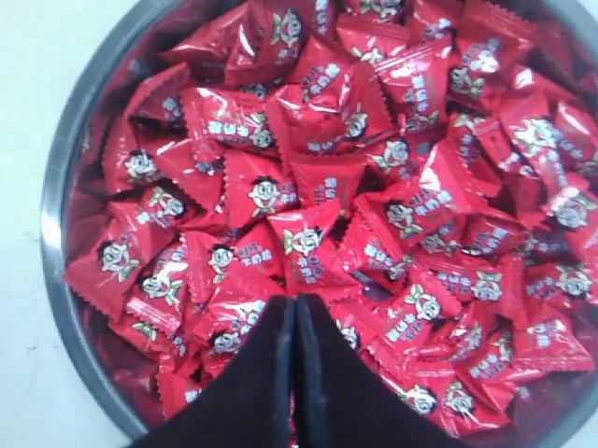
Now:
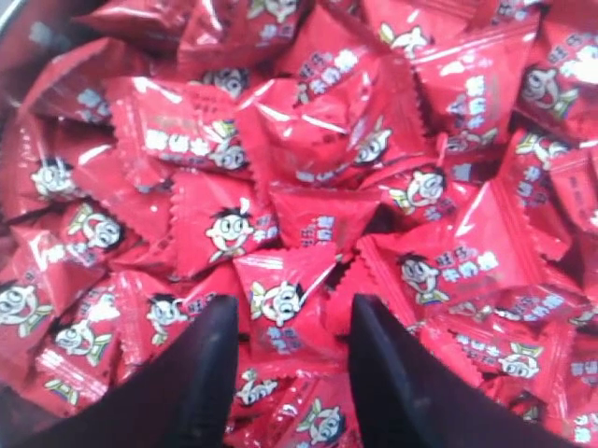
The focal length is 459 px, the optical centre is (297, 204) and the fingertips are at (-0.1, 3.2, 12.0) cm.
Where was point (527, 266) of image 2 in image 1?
[471, 198]
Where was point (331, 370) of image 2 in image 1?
[347, 294]
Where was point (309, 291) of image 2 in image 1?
[324, 231]
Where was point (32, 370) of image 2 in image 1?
[124, 312]
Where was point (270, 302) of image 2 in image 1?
[298, 241]
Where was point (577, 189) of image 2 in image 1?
[496, 144]
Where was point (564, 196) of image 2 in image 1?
[489, 149]
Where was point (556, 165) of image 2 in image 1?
[480, 128]
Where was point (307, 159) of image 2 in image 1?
[315, 133]
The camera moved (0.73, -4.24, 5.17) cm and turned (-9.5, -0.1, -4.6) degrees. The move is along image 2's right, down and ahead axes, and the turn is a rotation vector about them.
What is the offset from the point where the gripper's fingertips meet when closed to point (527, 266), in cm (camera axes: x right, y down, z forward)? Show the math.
Same point in image 1: (471, 198)
Lens distortion: small
Without the rotation = (471, 198) rotated by (9.5, 0.1, 4.6) degrees = (477, 135)
Disparity in y = 135 - 266 = -131 px
Pixels from centre = 135 - 204 = -69 px
Depth = (focal length * move down - pixels from centre * move ahead) / disparity = (459 * (-4.24) - (-69) * 5.17) / (-131) = (-1946.16 - (-356.73)) / (-131) = -1589.43 / (-131) = 12.1 cm
Right of the camera = (x - centre x) * depth / focal length = (527 - 297) * 12.1 / 459 = 6.1 cm
Down from the camera = (y - centre y) * depth / focal length = (266 - 204) * 12.1 / 459 = 1.6 cm
Offset = (right, down, depth) - fingertips = (6.1, 1.6, 12.1) - (-0.1, 3.2, 12.0) = (6.2, -1.6, 0.1) cm
If I closed now, would that point be between the fingertips? no
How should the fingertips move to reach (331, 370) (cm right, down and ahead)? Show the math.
Same point in image 1: (347, 294)
Lens distortion: small
Without the rotation = (347, 294) rotated by (9.5, 0.1, 4.6) degrees = (343, 221)
Disparity in y = 221 - 370 = -149 px
Pixels from centre = 221 - 204 = 17 px
Depth = (focal length * move down - pixels from centre * move ahead) / disparity = (459 * (-4.24) - 17 * 5.17) / (-149) = (-1946.16 - 87.89) / (-149) = -2034.05 / (-149) = 13.7 cm
Right of the camera = (x - centre x) * depth / focal length = (331 - 297) * 13.7 / 459 = 1.0 cm
Down from the camera = (y - centre y) * depth / focal length = (370 - 204) * 13.7 / 459 = 5.0 cm
Offset = (right, down, depth) - fingertips = (1.0, 5.0, 13.7) - (-0.1, 3.2, 12.0) = (1.1, 1.8, 1.7) cm
If I closed now, would that point be between the fingertips? no
